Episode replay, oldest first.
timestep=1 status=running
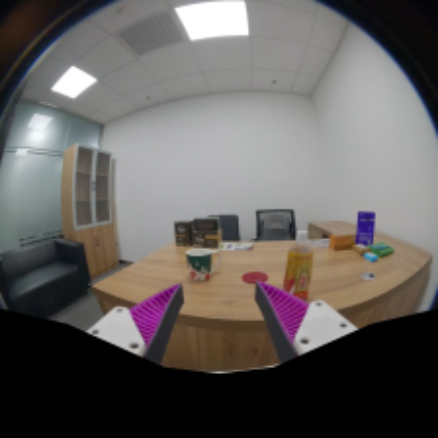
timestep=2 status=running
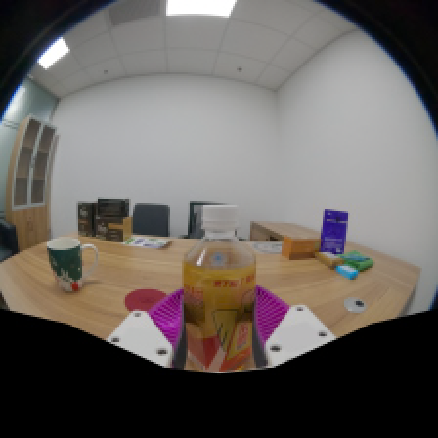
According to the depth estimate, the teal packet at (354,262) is 43.4 centimetres from the camera.
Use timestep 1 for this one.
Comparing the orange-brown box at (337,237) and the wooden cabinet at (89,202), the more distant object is the wooden cabinet.
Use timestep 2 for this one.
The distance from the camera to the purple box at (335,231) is 58.4 centimetres.
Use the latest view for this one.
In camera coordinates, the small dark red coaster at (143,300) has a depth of 26.6 centimetres.
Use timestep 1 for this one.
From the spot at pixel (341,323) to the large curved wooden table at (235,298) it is 40.3 centimetres.
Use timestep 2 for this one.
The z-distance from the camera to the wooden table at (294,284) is 37.8 centimetres.
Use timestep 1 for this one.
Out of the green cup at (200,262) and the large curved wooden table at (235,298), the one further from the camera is the green cup.
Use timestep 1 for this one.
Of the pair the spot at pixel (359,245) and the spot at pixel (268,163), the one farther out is the spot at pixel (268,163).
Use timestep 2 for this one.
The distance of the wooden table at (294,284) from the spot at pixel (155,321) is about 38.7 centimetres.
